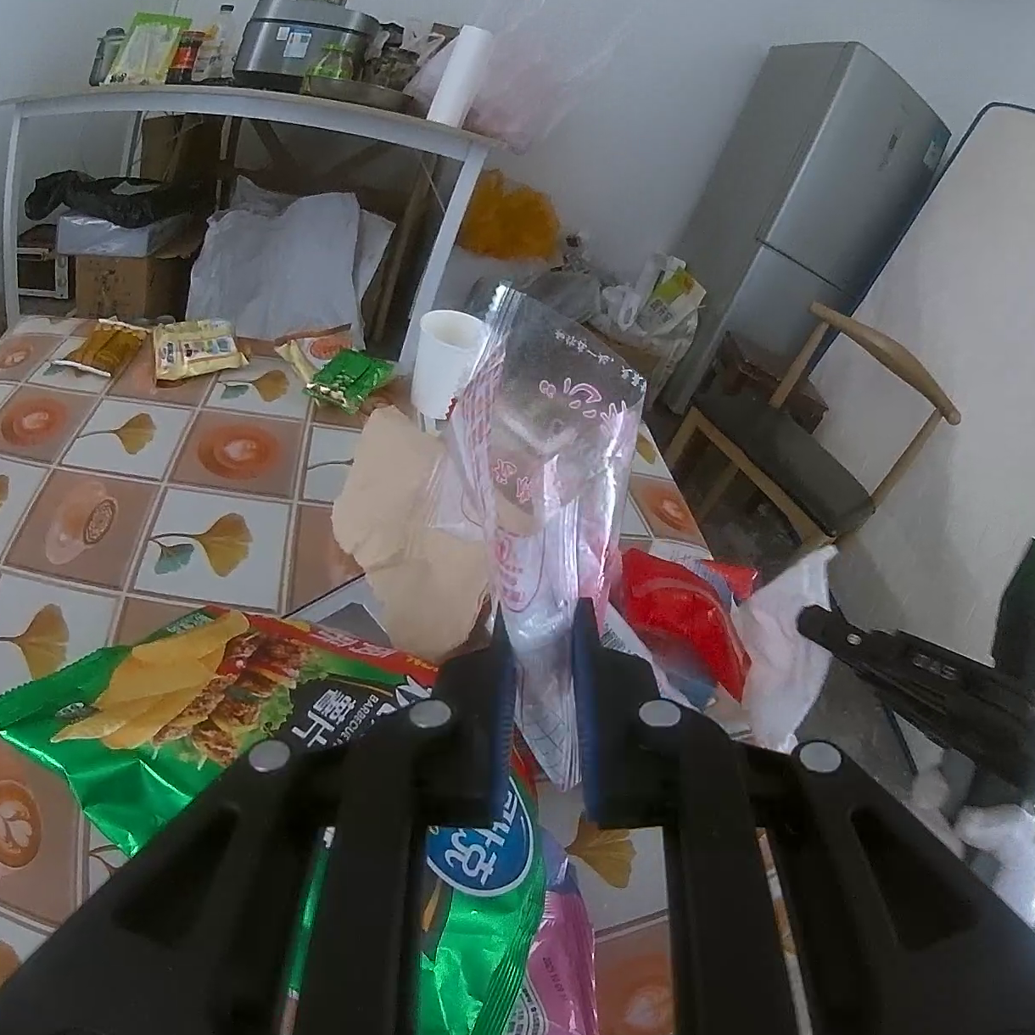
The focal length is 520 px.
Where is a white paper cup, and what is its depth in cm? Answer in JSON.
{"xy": [451, 340], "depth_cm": 46.2}
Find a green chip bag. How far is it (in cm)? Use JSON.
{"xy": [145, 724], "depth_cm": 11.4}
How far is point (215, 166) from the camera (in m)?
1.359
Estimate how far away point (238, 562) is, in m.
0.271
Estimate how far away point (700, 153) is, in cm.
179.6
